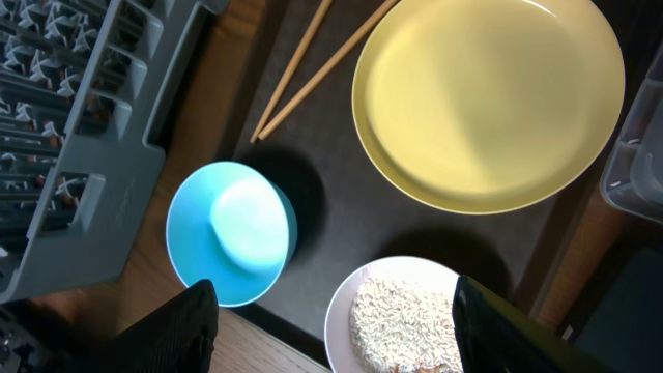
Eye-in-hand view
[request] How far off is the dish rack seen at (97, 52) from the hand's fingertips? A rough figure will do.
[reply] 285 millimetres
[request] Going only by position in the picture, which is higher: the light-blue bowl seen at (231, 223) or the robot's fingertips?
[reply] the light-blue bowl seen at (231, 223)
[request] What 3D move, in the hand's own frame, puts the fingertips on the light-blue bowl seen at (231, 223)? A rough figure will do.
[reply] left 96 millimetres, then down 99 millimetres, then forward 210 millimetres
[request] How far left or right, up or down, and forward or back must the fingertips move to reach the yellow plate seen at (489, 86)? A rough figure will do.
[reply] right 127 millimetres, then up 32 millimetres, then forward 204 millimetres
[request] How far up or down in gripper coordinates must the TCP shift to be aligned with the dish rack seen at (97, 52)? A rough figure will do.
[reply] up 57 millimetres
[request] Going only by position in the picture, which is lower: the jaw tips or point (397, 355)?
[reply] point (397, 355)
